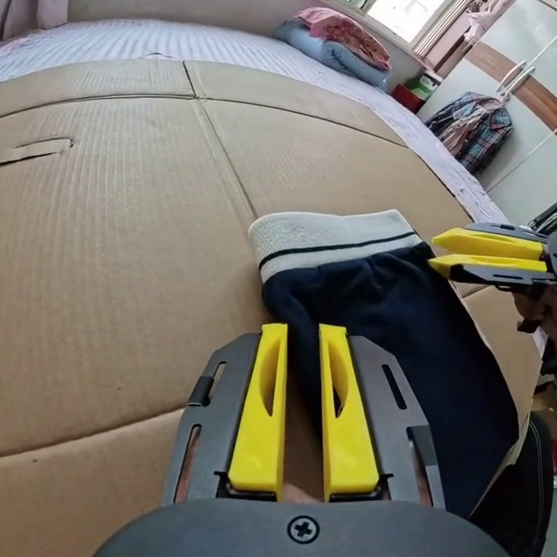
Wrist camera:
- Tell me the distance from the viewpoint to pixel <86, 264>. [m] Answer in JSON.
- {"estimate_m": 0.196}
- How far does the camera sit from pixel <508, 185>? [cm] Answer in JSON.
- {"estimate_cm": 154.4}
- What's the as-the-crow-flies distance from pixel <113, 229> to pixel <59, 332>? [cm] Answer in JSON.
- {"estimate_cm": 10.9}
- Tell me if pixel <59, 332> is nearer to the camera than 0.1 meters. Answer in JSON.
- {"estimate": false}
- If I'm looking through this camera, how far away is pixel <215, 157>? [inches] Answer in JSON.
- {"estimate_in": 13.5}
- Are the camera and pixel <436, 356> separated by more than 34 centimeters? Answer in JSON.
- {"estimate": false}
